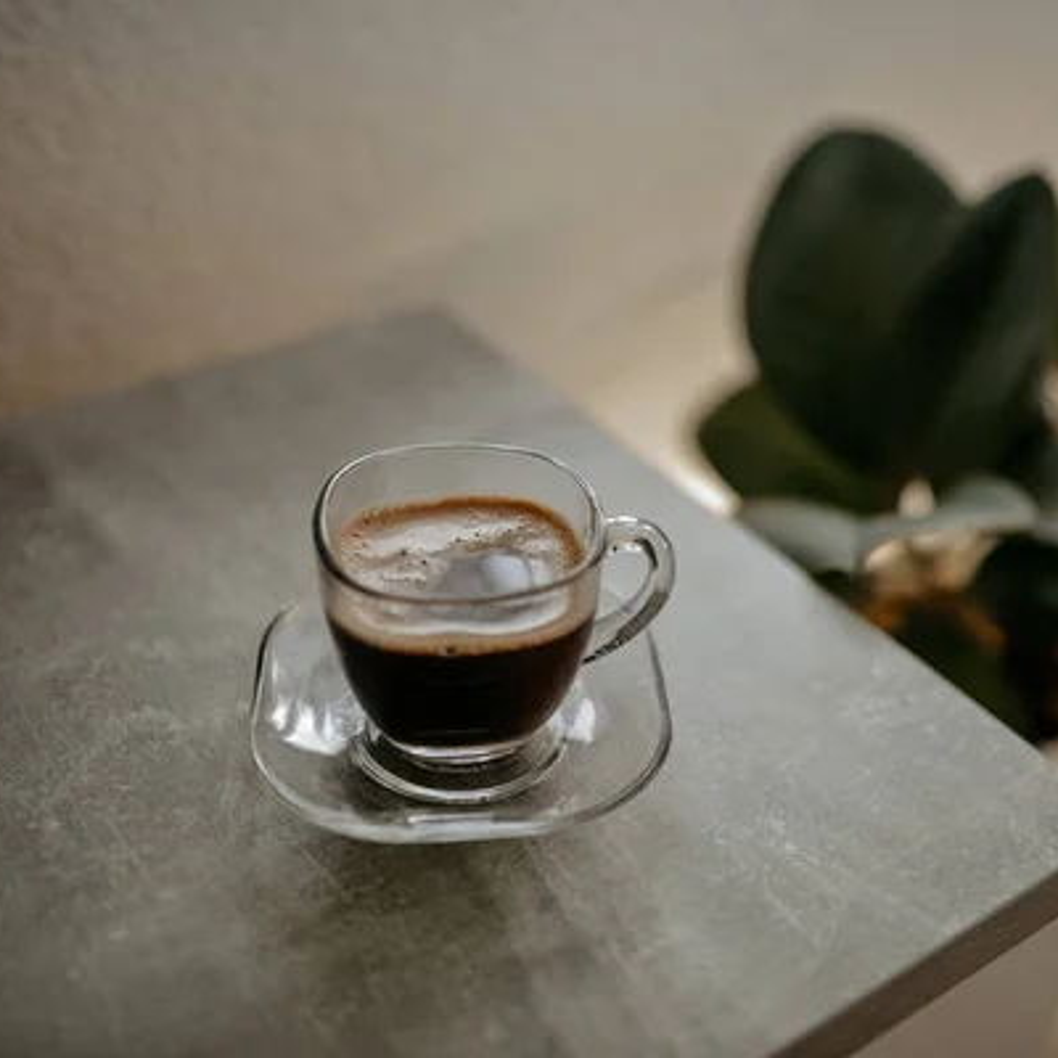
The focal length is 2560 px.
the plant pot located at x=987, y=649 or the glass cup located at x=472, y=612 nearer camera ... The glass cup
the cup rim located at x=456, y=599 estimated length ... 7.7 cm
the glass saucer located at x=374, y=813 measured length ... 11.7 cm
